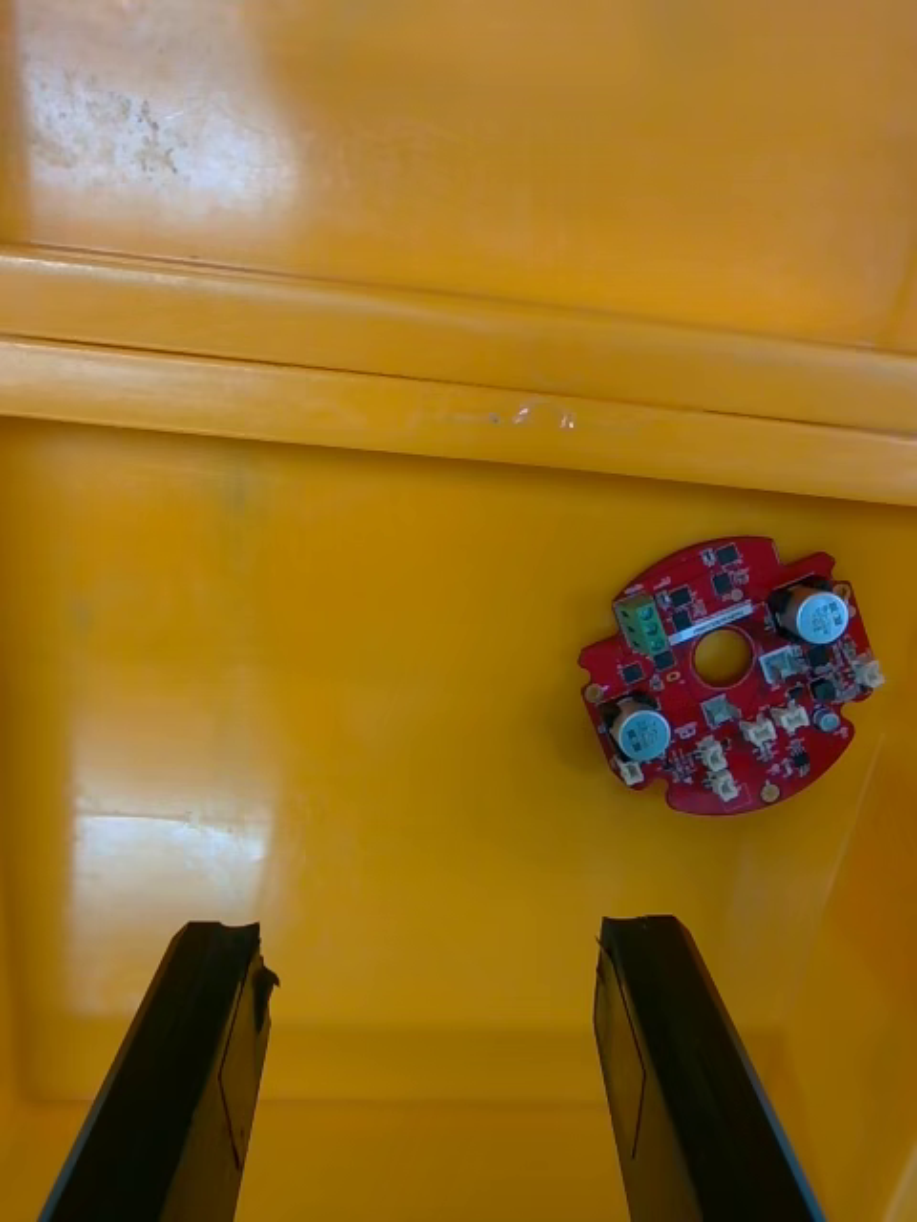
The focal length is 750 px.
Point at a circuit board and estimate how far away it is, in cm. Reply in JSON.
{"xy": [726, 674], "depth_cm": 23.9}
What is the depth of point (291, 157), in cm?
19.2
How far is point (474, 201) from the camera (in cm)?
19.8
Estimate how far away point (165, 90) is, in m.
0.185
